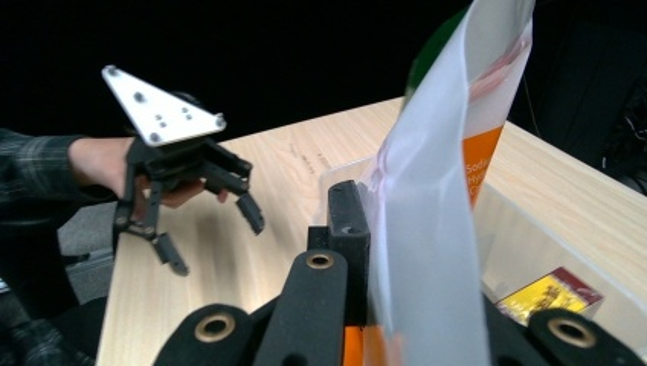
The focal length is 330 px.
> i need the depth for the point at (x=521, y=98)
It's roughly 132 centimeters from the lens.
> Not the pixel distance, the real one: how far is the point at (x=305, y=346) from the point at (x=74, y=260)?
About 149 centimeters apart.
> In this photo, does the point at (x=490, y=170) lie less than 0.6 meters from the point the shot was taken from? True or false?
true
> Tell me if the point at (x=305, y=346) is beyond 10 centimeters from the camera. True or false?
false
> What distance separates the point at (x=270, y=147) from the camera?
Depth: 54 centimeters.
